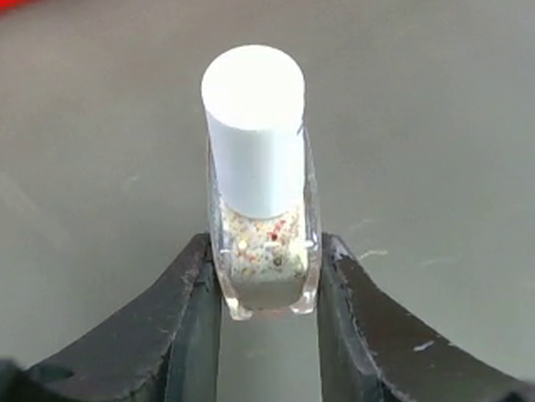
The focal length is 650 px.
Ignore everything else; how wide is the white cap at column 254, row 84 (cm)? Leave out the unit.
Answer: 1.4
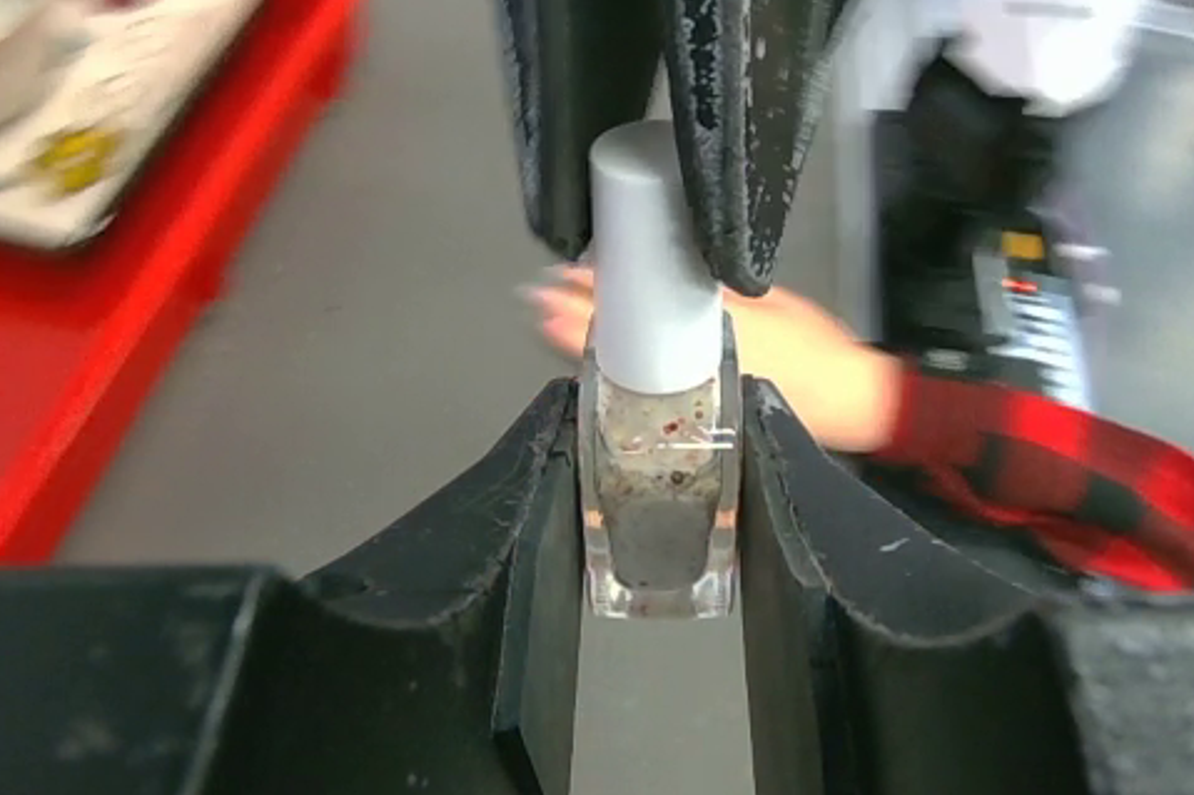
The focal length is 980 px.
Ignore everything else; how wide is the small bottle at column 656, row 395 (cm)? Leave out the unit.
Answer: 1.9
